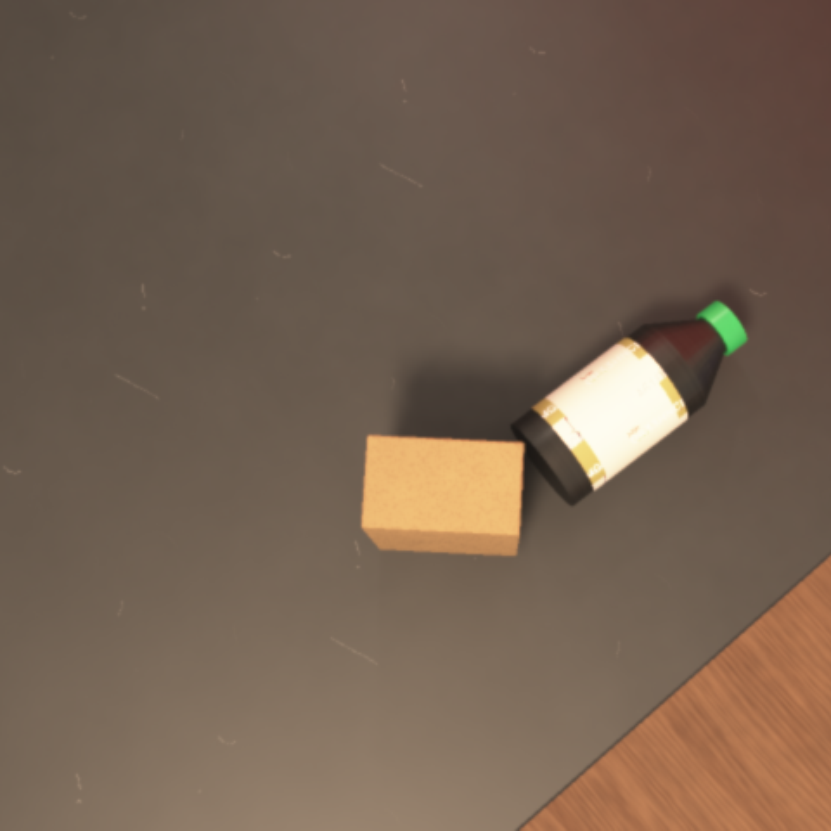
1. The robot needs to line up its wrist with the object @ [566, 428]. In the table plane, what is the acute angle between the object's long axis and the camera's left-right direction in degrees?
37
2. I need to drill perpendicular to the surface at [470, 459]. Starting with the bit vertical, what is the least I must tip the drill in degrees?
0
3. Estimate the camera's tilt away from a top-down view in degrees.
11
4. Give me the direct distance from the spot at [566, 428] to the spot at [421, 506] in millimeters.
112
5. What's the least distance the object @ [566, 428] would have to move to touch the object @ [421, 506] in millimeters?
11
